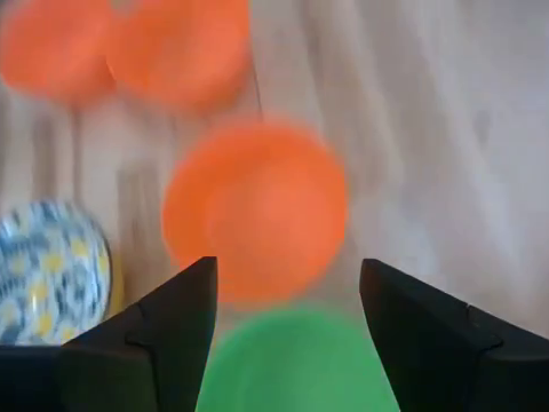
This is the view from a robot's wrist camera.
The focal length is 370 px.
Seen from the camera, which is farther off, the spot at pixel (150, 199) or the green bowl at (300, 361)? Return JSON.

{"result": "spot at pixel (150, 199)"}

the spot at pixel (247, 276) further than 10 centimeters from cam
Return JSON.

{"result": true}

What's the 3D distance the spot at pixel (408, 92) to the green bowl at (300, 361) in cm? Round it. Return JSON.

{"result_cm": 20}

